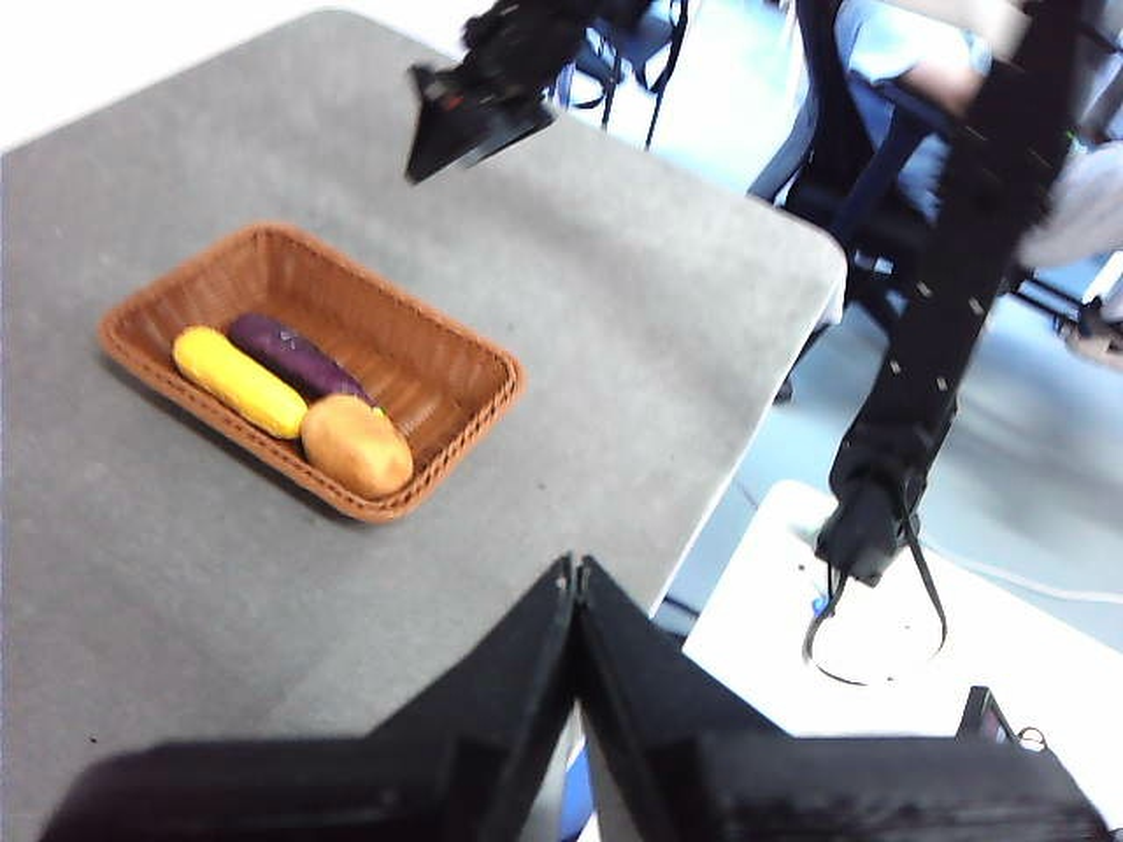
Along its longest axis, the yellow corn cob measures eleven centimetres.
In reality, the yellow corn cob is four centimetres wide.
From the image, the width of the brown potato is estimated at six centimetres.
From the camera's viewpoint, the farther of the yellow corn cob and the basket is the basket.
